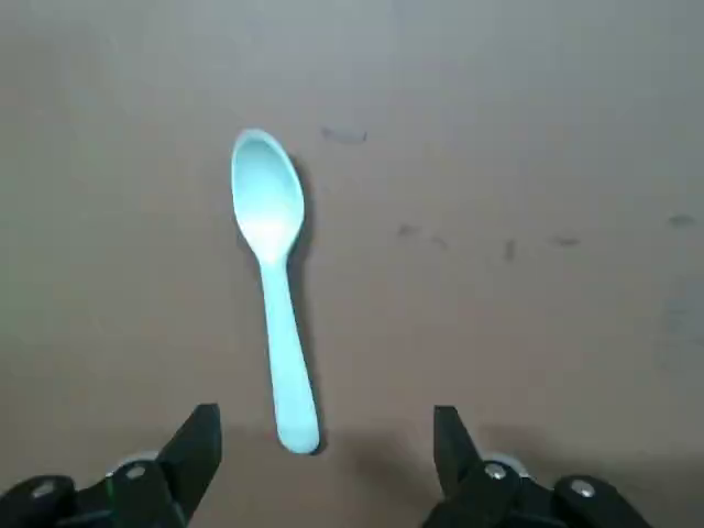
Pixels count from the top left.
Operator: Which object has the greater depth, the small spoon at (276, 286) or the spot at pixel (463, 199)? Reply in plain English.
Robot: Between the small spoon at (276, 286) and the spot at pixel (463, 199), the one lying at greater depth is the small spoon at (276, 286).
Operator: What's the straight distance from the spot at pixel (545, 65) over to the small spoon at (276, 286), in mm? A rough figure will do. Reply in plain English.
Robot: From the spot at pixel (545, 65) to the small spoon at (276, 286) it is 137 millimetres.
Operator: Of the spot at pixel (235, 432) and the spot at pixel (330, 252), which sits deeper in the scene? Reply in plain English.
Robot: Of the two, the spot at pixel (235, 432) and the spot at pixel (330, 252), the farther is the spot at pixel (235, 432).
Operator: Report the depth value at the spot at pixel (341, 450). Measure in mm. A rough figure will do. Reply in plain English.
Robot: The distance between the lens and the spot at pixel (341, 450) is 211 millimetres.
Operator: Less than 110 millimetres from the camera: is that where the spot at pixel (545, 65) is?
Robot: No.
